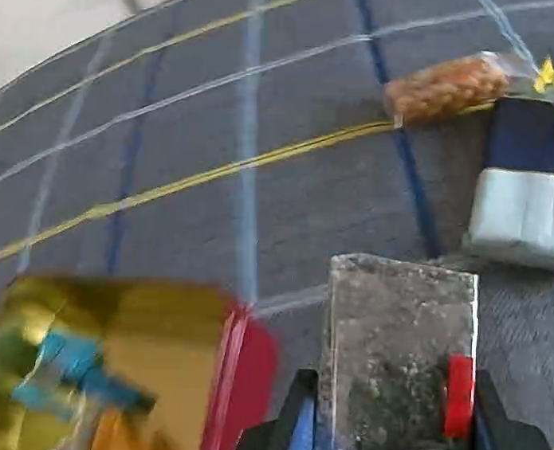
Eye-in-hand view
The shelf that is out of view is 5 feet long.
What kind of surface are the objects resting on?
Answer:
A grey checked cloth
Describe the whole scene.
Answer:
A grey cloth with blue, white and yellow stripes is spread out beneath a gripper that has a clear-sided packet with dark contents and a red patch between its jaws. At the lower left is an open container with a red outside and a gold inside, holding some colourful items. At the upper right are a clear packet of orange-brown pieces and a dark blue and white package.
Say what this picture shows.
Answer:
A gripper's view of a clear-sided packet with dark contents between its jaws, above a checked cloth with an open container and other packages on it.
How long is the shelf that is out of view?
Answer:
5 feet
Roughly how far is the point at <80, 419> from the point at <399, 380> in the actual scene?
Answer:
Approx. 214 mm.
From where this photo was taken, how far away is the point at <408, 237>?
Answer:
Approx. 248 mm.
